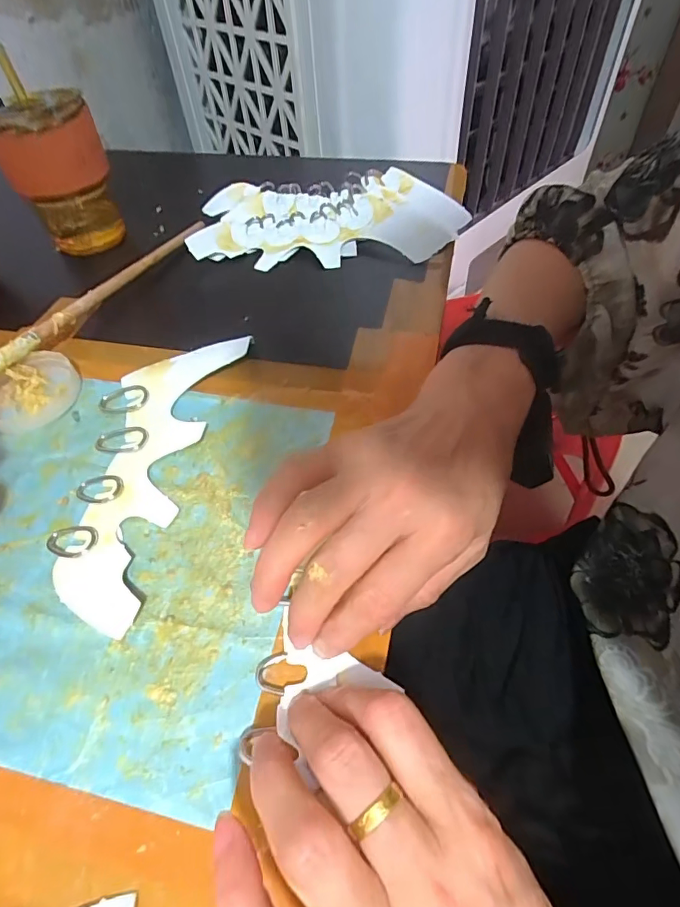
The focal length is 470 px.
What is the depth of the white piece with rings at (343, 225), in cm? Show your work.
Edge pixels: (190, 236), (470, 218)
Physical size ≈ 26.6 cm
Size in the image = √((470 - 190)² + (236 - 218)²) = 281 px
Distance = focal length × physical size / size in the image = 470 × 26.6 / 281 = 44.5 cm
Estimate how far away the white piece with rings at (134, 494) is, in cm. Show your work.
Edge pixels: (237, 338), (111, 639)
Physical size ≈ 20.3 cm
Size in the image = √((237 - 111)² + (639 - 338)²) = 326 px
Distance = focal length × physical size / size in the image = 470 × 20.3 / 326 = 29.3 cm
